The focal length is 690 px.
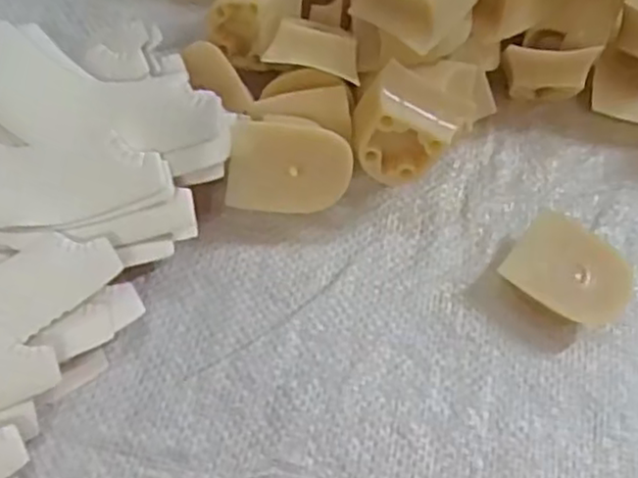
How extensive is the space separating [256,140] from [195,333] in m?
0.079

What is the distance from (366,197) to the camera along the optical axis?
0.306 m

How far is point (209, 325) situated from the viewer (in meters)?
0.271

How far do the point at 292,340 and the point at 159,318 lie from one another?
53mm

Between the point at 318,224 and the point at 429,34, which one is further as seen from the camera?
the point at 318,224

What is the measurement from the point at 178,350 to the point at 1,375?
64 mm

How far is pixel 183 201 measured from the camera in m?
0.256

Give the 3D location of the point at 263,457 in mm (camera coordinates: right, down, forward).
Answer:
(-20, 79, 248)

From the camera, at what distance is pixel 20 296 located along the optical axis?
0.785 feet

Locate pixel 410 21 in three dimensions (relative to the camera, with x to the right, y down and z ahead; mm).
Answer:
(33, -79, 253)

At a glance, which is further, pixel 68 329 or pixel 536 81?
pixel 536 81

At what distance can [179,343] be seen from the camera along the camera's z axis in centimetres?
26.6

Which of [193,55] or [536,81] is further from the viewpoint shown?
[536,81]

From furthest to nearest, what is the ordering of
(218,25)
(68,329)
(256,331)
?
1. (218,25)
2. (256,331)
3. (68,329)

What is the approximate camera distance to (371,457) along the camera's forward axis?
0.254 meters

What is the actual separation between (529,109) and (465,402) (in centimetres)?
14.9

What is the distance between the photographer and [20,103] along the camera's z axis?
0.829 feet

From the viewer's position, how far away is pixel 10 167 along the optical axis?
249 mm

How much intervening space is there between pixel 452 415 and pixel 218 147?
0.441ft

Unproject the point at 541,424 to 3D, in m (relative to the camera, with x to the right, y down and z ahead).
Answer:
(0.085, 0.071, 0.268)

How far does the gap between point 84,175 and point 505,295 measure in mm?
174

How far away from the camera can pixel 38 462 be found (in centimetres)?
23.8

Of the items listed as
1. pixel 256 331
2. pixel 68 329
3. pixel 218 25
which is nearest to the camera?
pixel 68 329
